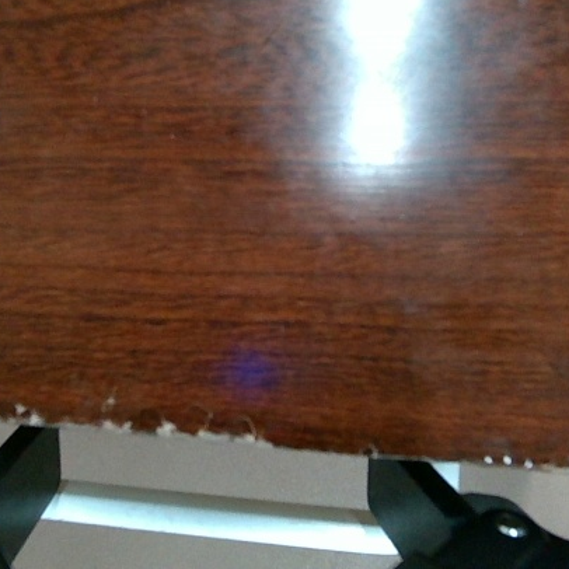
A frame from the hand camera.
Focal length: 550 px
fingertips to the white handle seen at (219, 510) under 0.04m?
yep

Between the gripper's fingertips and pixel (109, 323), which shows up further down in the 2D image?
the gripper's fingertips

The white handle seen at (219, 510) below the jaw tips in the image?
yep

